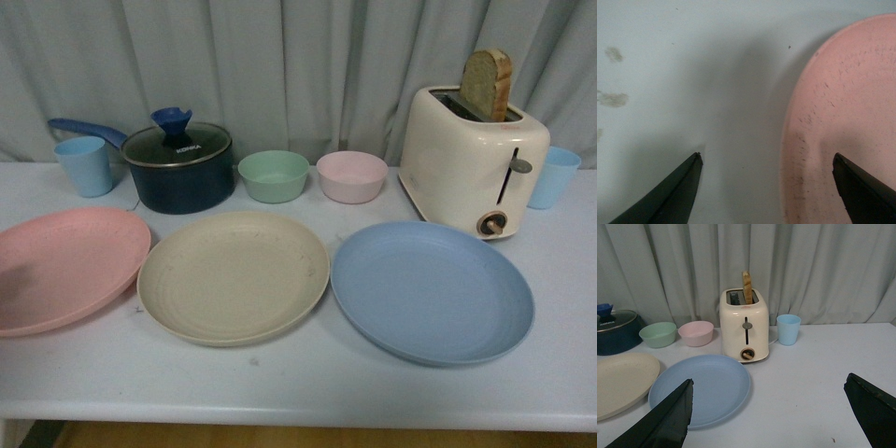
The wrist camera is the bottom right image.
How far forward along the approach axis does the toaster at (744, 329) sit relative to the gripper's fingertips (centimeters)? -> Around 34.0 centimeters forward.
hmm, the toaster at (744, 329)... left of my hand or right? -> Left for the toaster at (744, 329).
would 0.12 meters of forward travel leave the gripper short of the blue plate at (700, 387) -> yes
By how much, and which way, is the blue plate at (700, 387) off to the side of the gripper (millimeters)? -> Best guess: 122 millimeters to the left.
